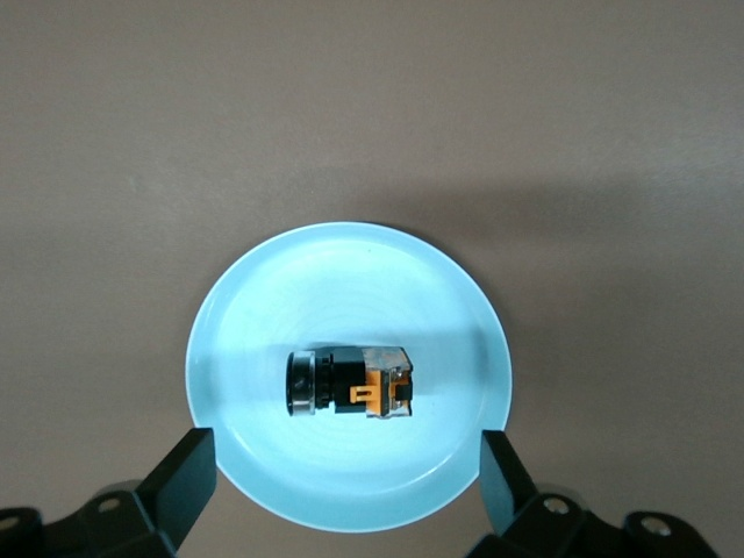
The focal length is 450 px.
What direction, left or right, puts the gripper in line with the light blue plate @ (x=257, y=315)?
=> Left
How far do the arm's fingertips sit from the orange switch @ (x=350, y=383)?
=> 3 inches
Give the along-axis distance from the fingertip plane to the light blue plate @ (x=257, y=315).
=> 4 inches
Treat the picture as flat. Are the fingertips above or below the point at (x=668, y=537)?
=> Above
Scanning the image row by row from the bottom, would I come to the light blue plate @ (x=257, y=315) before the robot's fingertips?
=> No
